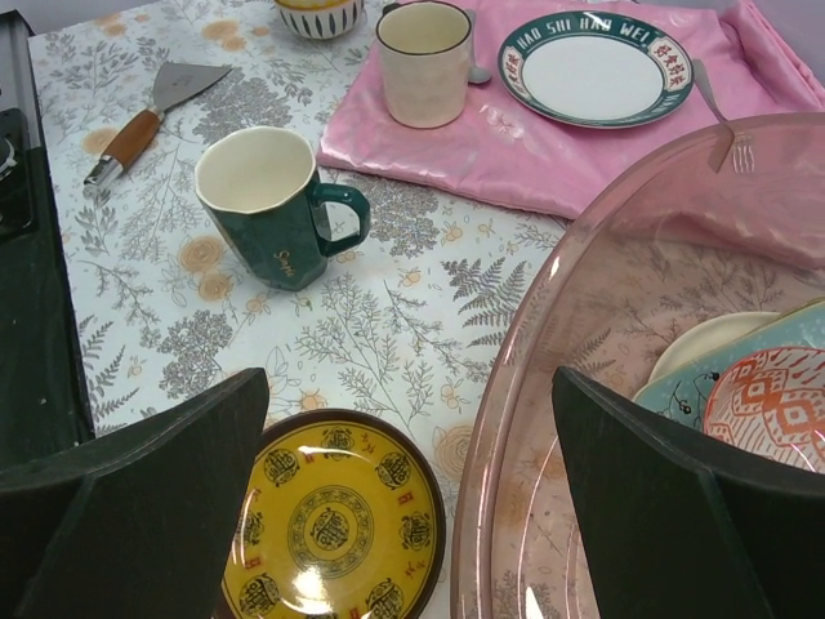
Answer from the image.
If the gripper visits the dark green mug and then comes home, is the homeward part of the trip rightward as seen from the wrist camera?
Yes
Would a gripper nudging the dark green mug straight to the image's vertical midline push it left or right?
Right
